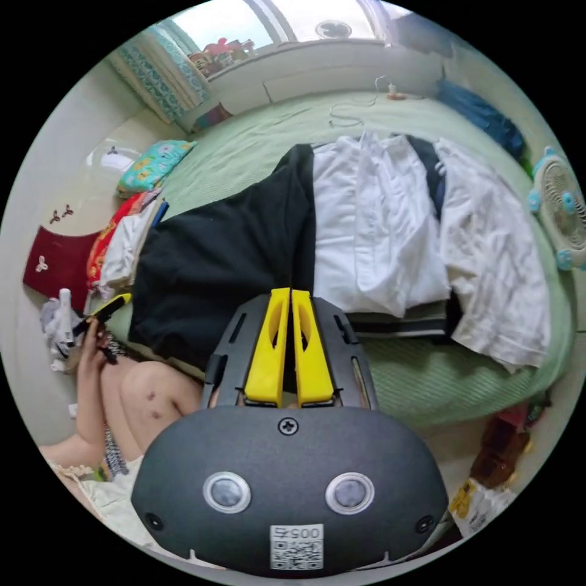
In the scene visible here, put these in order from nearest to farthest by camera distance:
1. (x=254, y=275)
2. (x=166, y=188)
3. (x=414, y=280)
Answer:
(x=414, y=280) → (x=254, y=275) → (x=166, y=188)

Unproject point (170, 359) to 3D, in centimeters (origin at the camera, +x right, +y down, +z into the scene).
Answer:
(-26.5, 13.4, 29.3)

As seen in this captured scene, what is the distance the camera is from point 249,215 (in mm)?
307

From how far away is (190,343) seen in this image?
26.6 cm

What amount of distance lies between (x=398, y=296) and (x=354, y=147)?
0.24m

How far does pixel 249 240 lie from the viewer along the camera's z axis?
28.2cm

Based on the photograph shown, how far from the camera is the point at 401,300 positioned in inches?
5.27

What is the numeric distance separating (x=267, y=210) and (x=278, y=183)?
49mm

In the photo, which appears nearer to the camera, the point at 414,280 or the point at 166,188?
the point at 414,280

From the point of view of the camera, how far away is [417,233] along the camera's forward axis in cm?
12.6

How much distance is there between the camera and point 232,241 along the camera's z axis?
0.992ft

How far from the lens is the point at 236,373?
6.5cm

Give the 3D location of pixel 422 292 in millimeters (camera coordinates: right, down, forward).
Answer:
(120, -4, 134)

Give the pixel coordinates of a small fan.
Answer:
[564,210]

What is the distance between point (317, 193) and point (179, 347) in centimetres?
35.6

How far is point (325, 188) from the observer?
0.690 ft

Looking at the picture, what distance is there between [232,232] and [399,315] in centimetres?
31.4

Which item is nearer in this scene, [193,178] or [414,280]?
[414,280]
